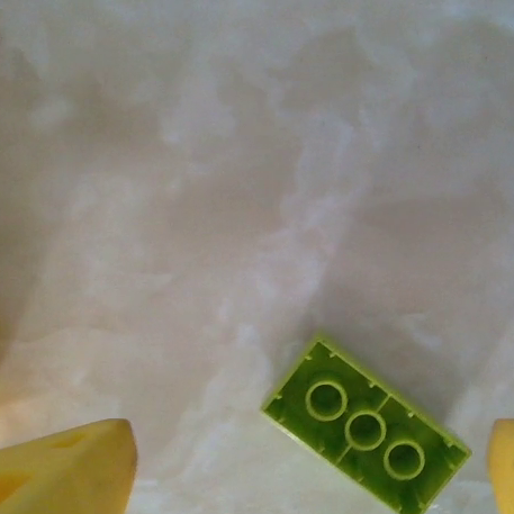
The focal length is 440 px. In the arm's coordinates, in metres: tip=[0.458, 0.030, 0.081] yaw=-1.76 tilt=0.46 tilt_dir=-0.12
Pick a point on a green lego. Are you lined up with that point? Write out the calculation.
Green lego: pixel (366, 430)
Where the gripper would land: (316, 383)
Offset right in the picture ~ 0.017 m
Offset up in the picture ~ -0.017 m
Picture right, in the arm's axes = (cos(yaw), sin(yaw)) = (cos(-1.76), sin(-1.76)) = (-0.188, -0.982)
Picture up, in the arm's axes = (-sin(yaw), cos(yaw)) = (0.982, -0.188)
Move = offset right * picture right + offset up * picture up = 0.017 * (-0.188, -0.982) + (-0.017) * (0.982, -0.188) = (-0.020, -0.013) m
Goal = tip + move = (0.458, 0.030) + (-0.020, -0.013) = (0.438, 0.017) m
Length of the move = sqrt((-0.020)**2 + (-0.013)**2) = 0.024 m
Lined up (within 0.02 m)? 0.024 >= 0.02, so no
